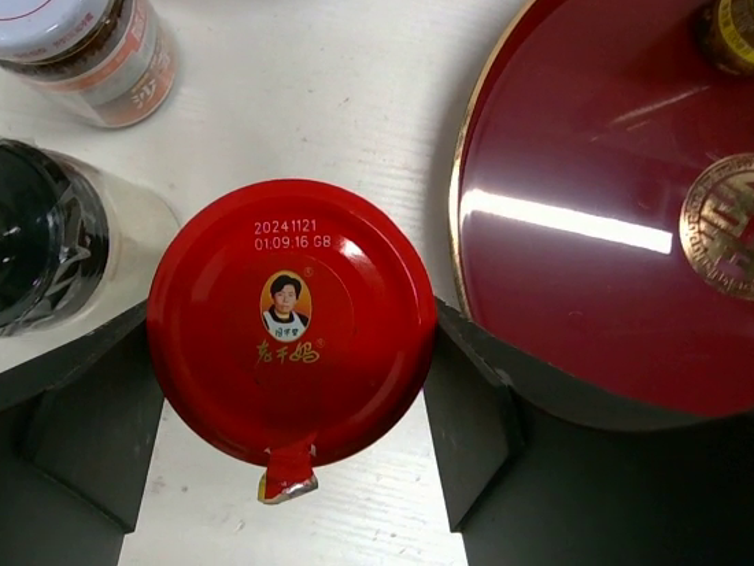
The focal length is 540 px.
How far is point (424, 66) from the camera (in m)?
0.259
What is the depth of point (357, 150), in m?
0.258
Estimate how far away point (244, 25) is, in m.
0.261
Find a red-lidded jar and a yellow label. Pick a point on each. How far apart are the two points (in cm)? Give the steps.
Red-lidded jar: pixel (292, 302), depth: about 11.9 cm
Yellow label: pixel (738, 14), depth: about 23.1 cm
Offset in the image plane: about 22.2 cm
Depth offset = 23.1 - 11.9 = 11.2 cm
Straight-line distance = sqrt(offset in the image plane^2 + depth offset^2) = sqrt(22.2^2 + 11.2^2) = 24.9 cm
